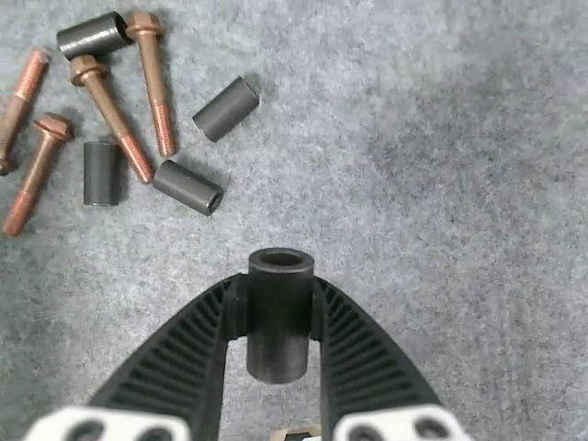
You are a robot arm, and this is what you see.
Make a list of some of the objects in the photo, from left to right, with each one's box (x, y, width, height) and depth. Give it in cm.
- copper bolt: [0, 48, 49, 127]; 23.2 cm
- copper bolt: [3, 113, 70, 124]; 22.8 cm
- copper bolt: [70, 55, 83, 129]; 22.1 cm
- copper bolt: [126, 12, 50, 144]; 21.7 cm

